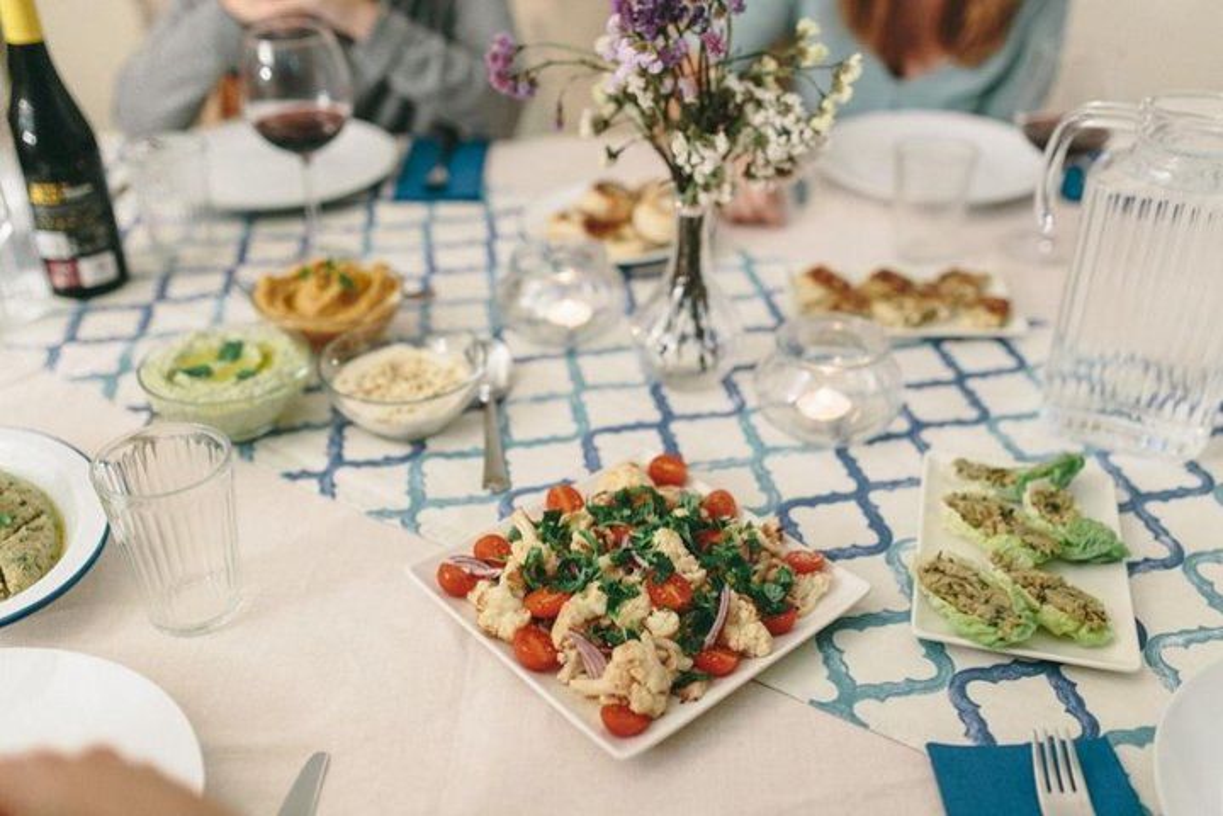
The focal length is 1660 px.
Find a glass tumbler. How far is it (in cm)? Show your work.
Pixel: (175, 521)
Edges: (150, 425), (202, 631)
Apparent span = sqrt((202 - 150)^2 + (631 - 425)^2) = 212 px
Actual span ≈ 13.0 cm
Distance from the camera = focal length * actual span / apparent span = 1660 * 13.0 / 212 = 101.8 cm
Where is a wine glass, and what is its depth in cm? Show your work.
Pixel: (298, 94)
Edges: (286, 17), (311, 255)
Apparent span = sqrt((311 - 286)^2 + (255 - 17)^2) = 239 px
Actual span ≈ 20.4 cm
Distance from the camera = focal length * actual span / apparent span = 1660 * 20.4 / 239 = 141.7 cm
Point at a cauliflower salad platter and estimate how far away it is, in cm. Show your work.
Pixel: (639, 597)
Edges: (411, 573), (860, 597)
Apparent span = sqrt((860 - 411)^2 + (597 - 573)^2) = 450 px
Actual span ≈ 26.5 cm
Distance from the camera = focal length * actual span / apparent span = 1660 * 26.5 / 450 = 97.8 cm
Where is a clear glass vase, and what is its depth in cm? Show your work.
Pixel: (688, 313)
Edges: (683, 386), (693, 208)
Apparent span = sqrt((693 - 683)^2 + (386 - 208)^2) = 178 px
Actual span ≈ 13.2 cm
Distance from the camera = focal length * actual span / apparent span = 1660 * 13.2 / 178 = 123.1 cm
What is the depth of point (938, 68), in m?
1.819
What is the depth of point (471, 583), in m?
1.008
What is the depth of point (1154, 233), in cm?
111.0
